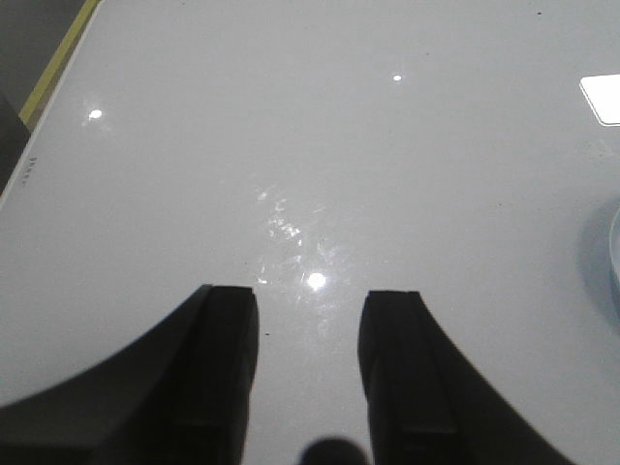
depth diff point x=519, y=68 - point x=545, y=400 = 21.9 cm.
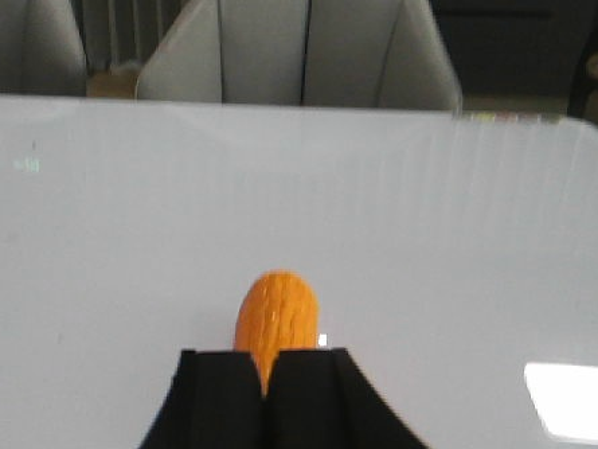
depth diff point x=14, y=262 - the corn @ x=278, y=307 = 11.3 cm.
